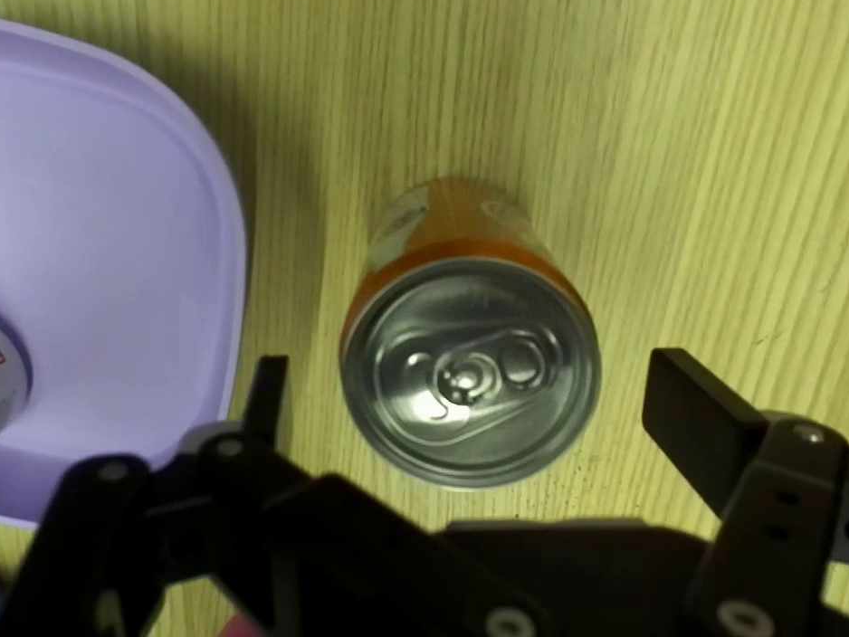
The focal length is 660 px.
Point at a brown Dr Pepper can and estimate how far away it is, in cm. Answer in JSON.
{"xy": [469, 350], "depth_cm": 13.7}
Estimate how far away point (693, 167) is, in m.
0.22
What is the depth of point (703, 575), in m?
0.07
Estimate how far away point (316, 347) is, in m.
0.26
